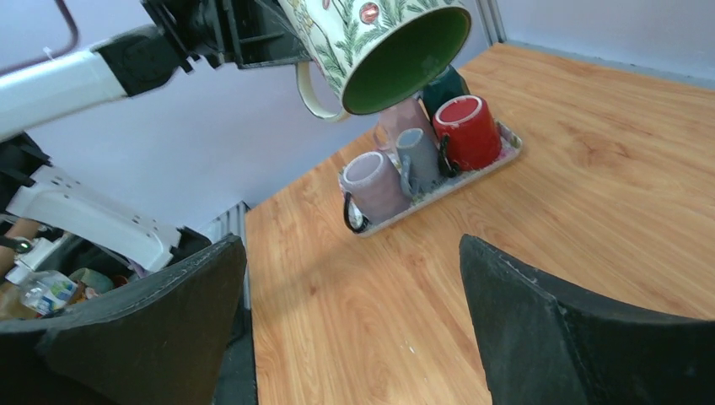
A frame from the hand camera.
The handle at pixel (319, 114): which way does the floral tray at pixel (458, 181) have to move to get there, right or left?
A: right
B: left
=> B
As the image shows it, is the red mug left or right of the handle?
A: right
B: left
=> A
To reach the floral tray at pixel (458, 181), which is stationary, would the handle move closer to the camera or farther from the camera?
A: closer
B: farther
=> B
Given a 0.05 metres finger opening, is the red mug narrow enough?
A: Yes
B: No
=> B
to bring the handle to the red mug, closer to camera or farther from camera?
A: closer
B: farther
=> B
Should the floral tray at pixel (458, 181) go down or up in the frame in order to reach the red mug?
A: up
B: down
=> A
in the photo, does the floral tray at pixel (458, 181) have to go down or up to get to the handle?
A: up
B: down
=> A
